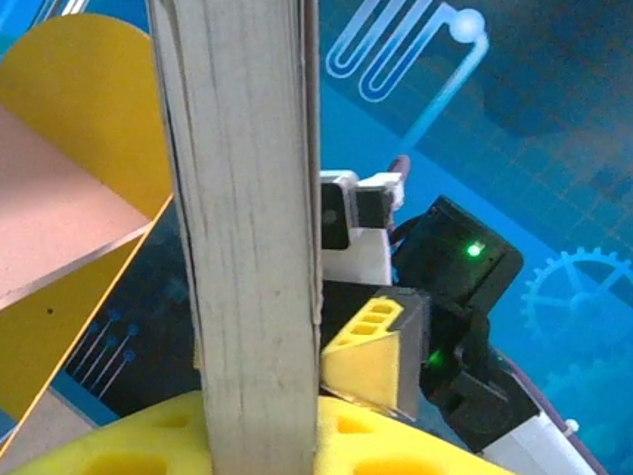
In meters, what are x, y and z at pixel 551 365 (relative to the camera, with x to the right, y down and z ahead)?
(0.311, 0.170, 0.807)

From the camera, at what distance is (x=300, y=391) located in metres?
0.066

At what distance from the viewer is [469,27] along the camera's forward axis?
72.4cm

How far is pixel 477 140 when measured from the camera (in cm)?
75.4

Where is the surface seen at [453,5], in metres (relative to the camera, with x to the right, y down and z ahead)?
(0.169, -0.288, 0.720)

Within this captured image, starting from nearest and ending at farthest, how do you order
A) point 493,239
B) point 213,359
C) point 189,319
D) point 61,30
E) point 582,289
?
point 213,359, point 493,239, point 61,30, point 582,289, point 189,319

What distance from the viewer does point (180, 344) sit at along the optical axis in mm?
869

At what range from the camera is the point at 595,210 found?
757 mm

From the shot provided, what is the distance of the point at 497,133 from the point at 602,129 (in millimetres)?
121

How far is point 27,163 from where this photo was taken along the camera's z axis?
0.439m

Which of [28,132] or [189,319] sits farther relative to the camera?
[189,319]

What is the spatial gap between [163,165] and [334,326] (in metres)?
0.250

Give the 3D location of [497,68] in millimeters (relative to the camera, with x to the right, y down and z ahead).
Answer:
(224, -210, 731)

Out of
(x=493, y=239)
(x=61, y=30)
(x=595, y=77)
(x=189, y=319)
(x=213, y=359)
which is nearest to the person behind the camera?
(x=213, y=359)

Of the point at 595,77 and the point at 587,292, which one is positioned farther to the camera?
the point at 587,292

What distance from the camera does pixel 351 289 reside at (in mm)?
329

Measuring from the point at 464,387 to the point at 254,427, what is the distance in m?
0.353

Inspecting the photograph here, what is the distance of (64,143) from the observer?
49.9 cm

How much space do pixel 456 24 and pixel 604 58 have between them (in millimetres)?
177

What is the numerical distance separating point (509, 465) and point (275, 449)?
0.413 metres

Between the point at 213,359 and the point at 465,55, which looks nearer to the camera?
the point at 213,359

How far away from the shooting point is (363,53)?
0.746 metres

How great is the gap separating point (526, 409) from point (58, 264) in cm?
33.2
